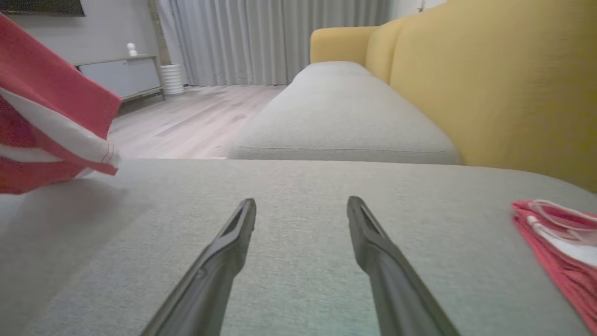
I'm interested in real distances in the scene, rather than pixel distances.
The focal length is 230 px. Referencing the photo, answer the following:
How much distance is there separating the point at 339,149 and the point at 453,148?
25.9cm

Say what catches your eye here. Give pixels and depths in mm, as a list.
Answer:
- yellow backrest (489, 84): 458 mm

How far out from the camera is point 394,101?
30.10 inches

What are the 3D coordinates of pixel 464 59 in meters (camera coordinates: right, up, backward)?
(0.415, 0.318, -0.558)

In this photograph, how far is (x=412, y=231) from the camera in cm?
21.3

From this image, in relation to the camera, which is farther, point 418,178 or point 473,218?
point 418,178

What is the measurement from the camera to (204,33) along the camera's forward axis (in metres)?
3.281

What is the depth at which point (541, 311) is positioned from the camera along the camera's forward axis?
0.146 m

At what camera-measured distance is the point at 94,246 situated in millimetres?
207

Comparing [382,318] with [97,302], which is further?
[97,302]

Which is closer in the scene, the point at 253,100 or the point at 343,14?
the point at 253,100

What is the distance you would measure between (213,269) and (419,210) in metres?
0.229

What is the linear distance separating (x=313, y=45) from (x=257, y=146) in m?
2.455

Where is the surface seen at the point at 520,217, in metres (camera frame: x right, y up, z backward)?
(0.216, -0.030, -0.216)

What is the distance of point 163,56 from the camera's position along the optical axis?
2.924 m

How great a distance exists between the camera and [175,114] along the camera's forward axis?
2.200m

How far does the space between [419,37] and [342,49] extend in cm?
173.6

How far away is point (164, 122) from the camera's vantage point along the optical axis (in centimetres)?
195.4
